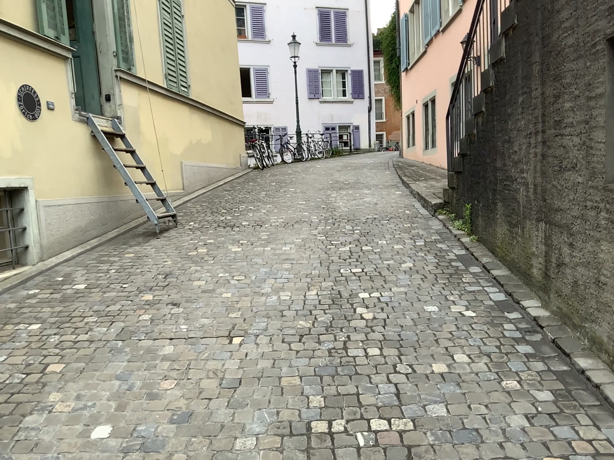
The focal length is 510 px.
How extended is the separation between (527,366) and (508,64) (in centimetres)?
238

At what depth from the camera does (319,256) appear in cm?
491

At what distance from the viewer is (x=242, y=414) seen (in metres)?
2.43

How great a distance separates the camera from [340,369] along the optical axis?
2828 mm

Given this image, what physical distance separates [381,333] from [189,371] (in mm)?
1216

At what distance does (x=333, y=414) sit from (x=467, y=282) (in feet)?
6.93

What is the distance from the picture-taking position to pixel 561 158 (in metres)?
3.12

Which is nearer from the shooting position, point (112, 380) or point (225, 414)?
point (225, 414)

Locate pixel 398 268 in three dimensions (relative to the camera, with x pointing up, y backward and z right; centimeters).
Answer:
(-34, -451, 85)

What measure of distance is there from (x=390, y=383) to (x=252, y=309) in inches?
53.2

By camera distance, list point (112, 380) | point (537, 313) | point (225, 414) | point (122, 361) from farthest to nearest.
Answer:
point (537, 313) → point (122, 361) → point (112, 380) → point (225, 414)

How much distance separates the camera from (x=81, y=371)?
288cm

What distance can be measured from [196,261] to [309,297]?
1.50 m

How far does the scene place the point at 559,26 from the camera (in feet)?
10.2

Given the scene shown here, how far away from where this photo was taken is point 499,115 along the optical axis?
424cm

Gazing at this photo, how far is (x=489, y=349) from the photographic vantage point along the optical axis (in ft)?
9.86

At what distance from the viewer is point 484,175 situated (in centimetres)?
473

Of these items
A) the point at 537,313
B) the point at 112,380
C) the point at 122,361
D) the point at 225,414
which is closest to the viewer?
the point at 225,414

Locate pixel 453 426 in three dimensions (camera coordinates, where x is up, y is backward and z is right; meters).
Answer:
(-0.88, -2.30, 0.68)

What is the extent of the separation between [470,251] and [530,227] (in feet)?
4.20

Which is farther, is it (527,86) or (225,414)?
(527,86)

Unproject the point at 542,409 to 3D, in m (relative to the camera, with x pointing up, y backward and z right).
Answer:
(-0.85, -2.42, 1.14)

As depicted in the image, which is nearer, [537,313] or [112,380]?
[112,380]
